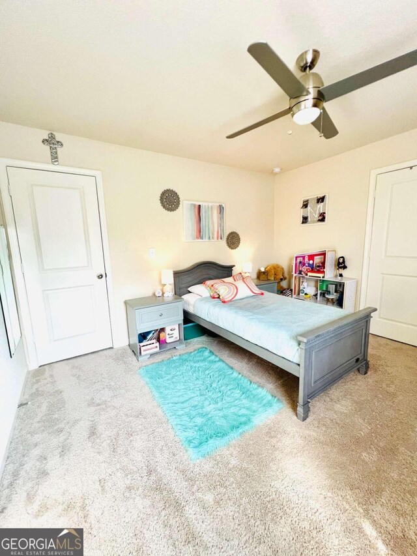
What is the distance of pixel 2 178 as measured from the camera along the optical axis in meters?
2.26

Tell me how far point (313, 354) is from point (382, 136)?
113 inches

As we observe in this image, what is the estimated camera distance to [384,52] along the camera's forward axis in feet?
4.99

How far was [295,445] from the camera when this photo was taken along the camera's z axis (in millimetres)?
1533

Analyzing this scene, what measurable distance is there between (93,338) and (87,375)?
573mm

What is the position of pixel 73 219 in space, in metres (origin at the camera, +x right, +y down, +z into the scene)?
(-1.57, -0.68, 2.65)

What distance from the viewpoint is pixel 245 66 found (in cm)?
158

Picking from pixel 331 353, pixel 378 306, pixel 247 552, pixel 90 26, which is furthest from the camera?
pixel 378 306

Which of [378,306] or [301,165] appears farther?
[301,165]

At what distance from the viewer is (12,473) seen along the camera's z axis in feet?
4.62

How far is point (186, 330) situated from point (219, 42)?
286 cm

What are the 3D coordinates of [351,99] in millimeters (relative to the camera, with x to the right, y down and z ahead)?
(1238, -1546, 1970)

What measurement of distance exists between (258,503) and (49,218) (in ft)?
10.00

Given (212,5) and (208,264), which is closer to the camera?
(212,5)

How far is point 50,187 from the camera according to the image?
2498 mm

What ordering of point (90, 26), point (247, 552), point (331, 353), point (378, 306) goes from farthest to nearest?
point (378, 306) → point (331, 353) → point (90, 26) → point (247, 552)

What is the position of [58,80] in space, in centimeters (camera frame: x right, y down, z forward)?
(-112, -147, 169)

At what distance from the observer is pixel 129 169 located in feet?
9.50

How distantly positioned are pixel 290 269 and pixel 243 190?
168 cm

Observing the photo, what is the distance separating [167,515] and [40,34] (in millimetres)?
2751

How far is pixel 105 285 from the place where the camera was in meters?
2.90

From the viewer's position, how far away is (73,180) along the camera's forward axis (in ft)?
8.54

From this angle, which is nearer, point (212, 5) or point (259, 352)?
point (212, 5)
